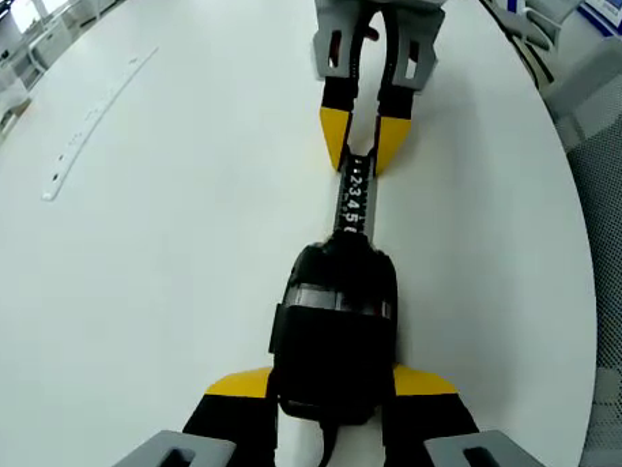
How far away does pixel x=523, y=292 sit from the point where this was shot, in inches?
Around 6.6 in
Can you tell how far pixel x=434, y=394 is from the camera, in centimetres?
Around 8.0 cm
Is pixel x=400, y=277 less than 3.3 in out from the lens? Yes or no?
No
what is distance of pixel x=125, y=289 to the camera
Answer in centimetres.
Around 19.3 cm
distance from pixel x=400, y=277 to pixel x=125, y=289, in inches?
Around 8.3 in
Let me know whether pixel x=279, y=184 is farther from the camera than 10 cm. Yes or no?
Yes
